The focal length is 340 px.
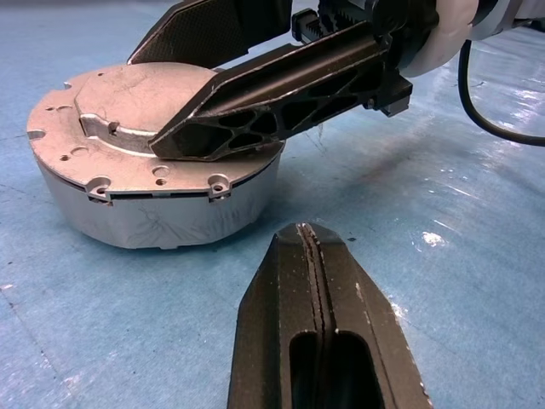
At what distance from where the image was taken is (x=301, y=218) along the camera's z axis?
14.8cm

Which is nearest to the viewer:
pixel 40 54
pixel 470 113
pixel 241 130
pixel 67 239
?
pixel 241 130

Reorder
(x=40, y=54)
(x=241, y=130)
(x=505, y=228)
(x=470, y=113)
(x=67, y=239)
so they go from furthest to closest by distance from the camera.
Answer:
1. (x=40, y=54)
2. (x=470, y=113)
3. (x=505, y=228)
4. (x=67, y=239)
5. (x=241, y=130)

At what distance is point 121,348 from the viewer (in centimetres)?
9.5

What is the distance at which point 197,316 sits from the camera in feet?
0.347

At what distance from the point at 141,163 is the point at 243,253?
49 millimetres

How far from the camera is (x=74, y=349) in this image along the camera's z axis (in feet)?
0.307

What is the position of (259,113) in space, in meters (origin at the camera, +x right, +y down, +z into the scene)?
(-0.004, -0.026, 0.096)

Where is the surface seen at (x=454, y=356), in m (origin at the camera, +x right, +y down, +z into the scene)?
(0.057, 0.047, 0.103)

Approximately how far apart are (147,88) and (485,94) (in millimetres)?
306

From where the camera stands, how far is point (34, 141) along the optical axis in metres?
0.113

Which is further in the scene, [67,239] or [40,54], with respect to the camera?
[40,54]

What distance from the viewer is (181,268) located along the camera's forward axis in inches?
4.71

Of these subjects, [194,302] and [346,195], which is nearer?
[194,302]

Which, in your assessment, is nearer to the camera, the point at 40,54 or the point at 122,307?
the point at 122,307

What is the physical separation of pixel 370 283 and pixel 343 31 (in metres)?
0.073

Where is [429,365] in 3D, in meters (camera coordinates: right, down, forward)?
(0.048, 0.049, 0.101)

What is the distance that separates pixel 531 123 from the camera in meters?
0.259

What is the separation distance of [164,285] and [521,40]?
0.582 meters

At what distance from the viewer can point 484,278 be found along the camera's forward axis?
13.0 centimetres

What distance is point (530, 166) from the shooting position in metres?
0.206

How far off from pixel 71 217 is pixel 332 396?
100mm

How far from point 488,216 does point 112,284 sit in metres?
0.168
